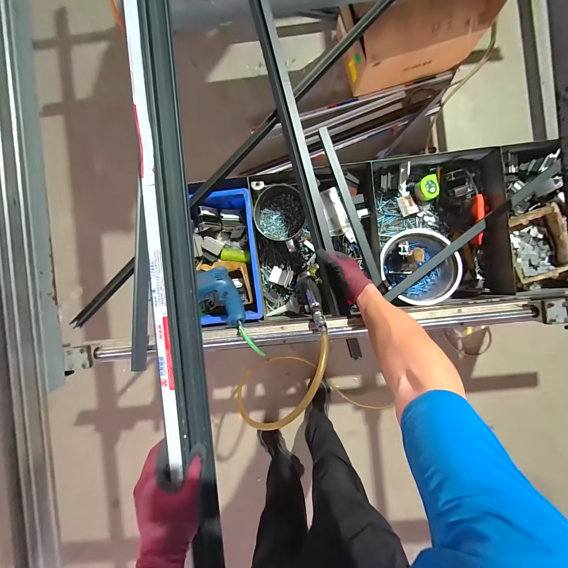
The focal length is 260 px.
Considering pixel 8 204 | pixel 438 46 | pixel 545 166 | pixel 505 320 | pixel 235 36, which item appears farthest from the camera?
pixel 235 36

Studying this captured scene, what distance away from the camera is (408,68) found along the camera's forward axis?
3.904ft

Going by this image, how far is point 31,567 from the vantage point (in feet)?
1.580

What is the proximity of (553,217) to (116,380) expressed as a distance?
1749mm

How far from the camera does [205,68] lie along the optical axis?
4.436 ft

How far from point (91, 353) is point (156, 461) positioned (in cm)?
32.0

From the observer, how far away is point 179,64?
1331mm

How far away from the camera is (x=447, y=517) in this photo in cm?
22.5

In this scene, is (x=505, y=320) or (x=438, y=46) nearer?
(x=505, y=320)

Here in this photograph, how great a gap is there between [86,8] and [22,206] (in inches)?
67.30

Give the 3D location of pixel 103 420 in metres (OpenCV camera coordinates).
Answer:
(-0.874, 0.660, 1.280)

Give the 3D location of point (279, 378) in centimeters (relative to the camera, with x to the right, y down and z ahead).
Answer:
(-2.0, 45.6, 127.4)

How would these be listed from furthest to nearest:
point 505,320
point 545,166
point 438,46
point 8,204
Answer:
point 438,46 → point 545,166 → point 505,320 → point 8,204

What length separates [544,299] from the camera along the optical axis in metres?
0.547

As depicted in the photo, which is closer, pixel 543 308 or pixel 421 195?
pixel 543 308

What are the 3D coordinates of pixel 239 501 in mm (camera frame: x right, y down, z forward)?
(-213, 1034, 1258)

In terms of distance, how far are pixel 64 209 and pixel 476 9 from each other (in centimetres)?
196.0

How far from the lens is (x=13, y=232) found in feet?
1.672

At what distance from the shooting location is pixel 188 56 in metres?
1.330

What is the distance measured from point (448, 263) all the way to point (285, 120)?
568 mm

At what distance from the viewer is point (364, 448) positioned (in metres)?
1.201

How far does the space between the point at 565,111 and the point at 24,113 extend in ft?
3.589
